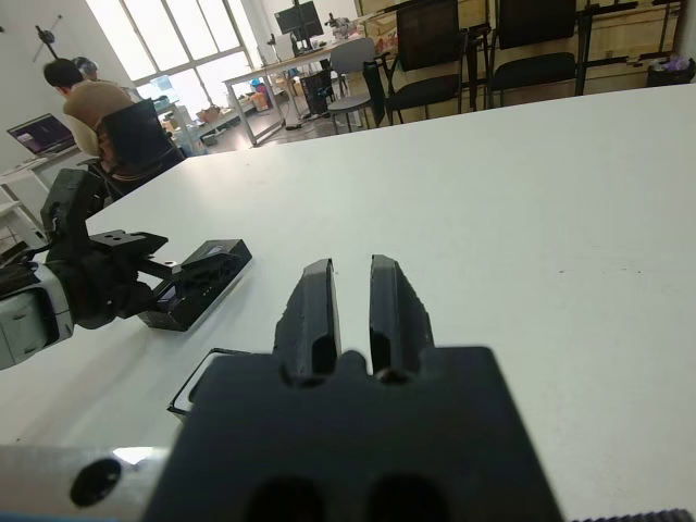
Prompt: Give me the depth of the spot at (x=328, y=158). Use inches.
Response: 23.9 inches

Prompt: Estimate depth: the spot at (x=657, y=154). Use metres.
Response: 0.334 metres

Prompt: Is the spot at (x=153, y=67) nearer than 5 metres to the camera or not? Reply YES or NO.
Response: YES

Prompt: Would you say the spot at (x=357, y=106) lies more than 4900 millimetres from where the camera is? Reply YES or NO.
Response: NO

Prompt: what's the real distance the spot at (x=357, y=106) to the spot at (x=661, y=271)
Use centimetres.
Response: 252.3 centimetres

